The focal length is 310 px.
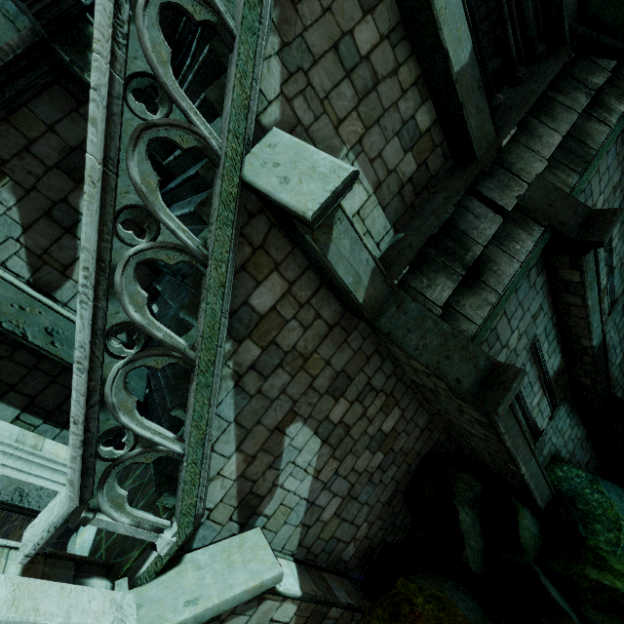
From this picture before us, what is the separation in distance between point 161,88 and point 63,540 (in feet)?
28.4

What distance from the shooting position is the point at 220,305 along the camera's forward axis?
340 cm

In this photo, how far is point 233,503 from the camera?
4332mm

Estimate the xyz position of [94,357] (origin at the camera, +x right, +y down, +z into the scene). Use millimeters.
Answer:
(-2039, 424, 2920)

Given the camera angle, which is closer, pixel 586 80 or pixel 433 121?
pixel 433 121

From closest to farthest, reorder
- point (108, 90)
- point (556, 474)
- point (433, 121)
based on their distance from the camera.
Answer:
point (108, 90), point (433, 121), point (556, 474)

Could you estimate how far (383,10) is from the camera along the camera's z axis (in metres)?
3.90

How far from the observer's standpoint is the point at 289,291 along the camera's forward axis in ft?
13.3

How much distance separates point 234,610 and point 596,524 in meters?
8.59

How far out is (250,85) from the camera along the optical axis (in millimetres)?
3070

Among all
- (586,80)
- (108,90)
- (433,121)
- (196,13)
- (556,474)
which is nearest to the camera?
(108,90)

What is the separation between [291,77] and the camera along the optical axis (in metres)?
3.48

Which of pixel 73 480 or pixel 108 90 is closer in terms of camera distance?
pixel 108 90

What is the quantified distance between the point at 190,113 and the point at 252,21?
1055 millimetres

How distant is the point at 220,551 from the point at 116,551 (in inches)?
51.1

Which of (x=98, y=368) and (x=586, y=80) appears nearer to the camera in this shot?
(x=98, y=368)

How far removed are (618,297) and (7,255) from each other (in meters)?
13.5

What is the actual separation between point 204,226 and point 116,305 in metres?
1.23

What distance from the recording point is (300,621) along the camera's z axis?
459cm

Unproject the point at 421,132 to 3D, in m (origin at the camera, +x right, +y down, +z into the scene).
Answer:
(1.65, -2.71, 4.70)

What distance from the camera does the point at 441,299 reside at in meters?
4.52

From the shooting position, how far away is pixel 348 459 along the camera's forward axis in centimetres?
546

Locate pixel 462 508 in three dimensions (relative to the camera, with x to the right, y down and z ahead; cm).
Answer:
(296, 385, 612)
